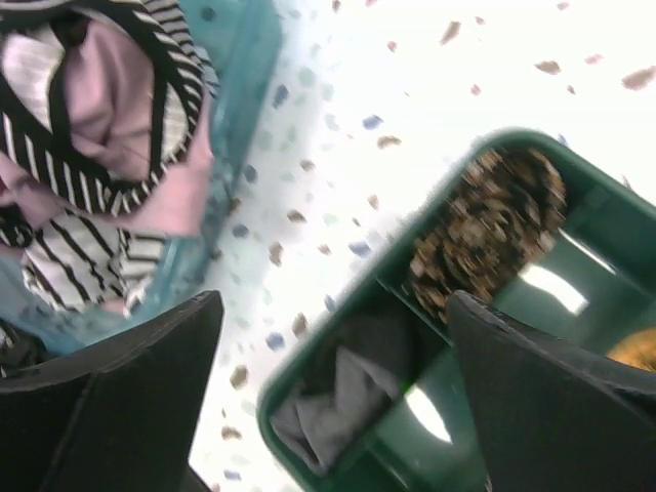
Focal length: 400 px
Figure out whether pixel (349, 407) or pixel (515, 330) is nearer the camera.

Pixel (515, 330)

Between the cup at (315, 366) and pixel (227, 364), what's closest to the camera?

Not visible

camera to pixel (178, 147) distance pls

0.28 meters

